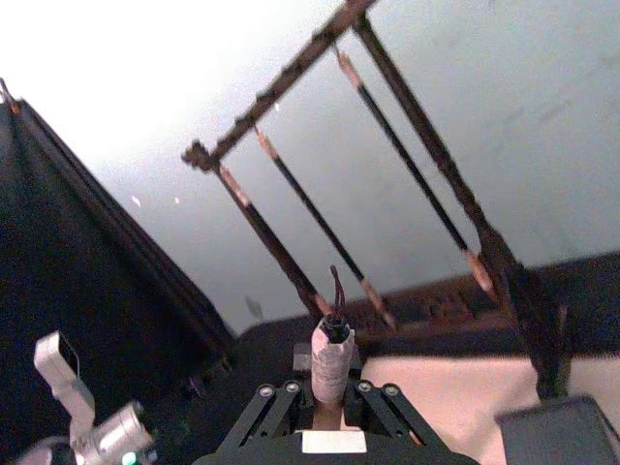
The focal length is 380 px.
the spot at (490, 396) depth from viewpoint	343 mm
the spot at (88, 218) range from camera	1021 mm
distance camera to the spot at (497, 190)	445 mm
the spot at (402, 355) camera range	482 mm
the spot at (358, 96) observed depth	477 mm
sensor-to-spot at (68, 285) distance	944 mm
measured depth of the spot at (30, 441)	812 mm
